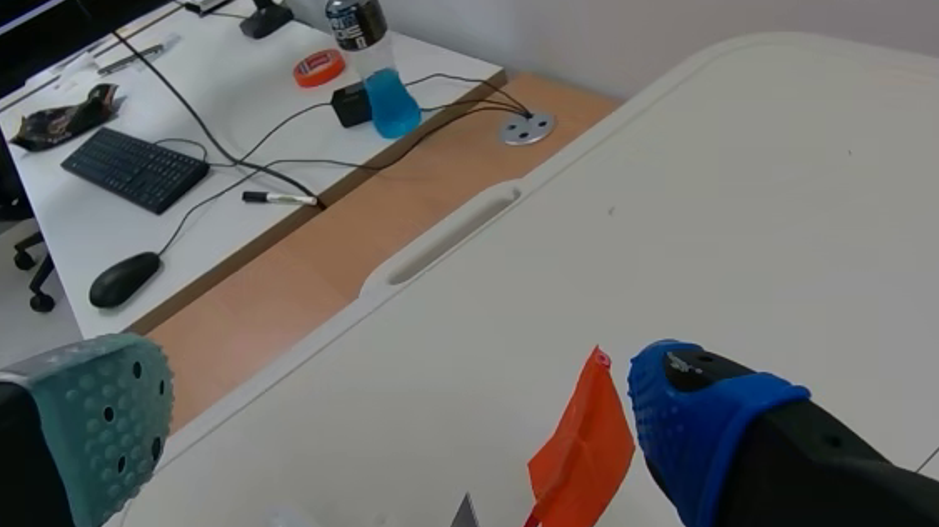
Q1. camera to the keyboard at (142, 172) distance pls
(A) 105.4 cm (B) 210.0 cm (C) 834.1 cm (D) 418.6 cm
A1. A

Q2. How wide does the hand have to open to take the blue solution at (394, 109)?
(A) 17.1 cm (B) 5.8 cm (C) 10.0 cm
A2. B

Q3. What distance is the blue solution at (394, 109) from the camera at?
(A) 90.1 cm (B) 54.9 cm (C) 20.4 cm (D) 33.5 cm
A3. A

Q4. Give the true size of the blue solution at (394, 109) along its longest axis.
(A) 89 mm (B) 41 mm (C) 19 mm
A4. A

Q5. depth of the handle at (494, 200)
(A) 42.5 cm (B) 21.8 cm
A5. A

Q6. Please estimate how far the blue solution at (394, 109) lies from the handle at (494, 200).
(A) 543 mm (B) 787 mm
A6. A

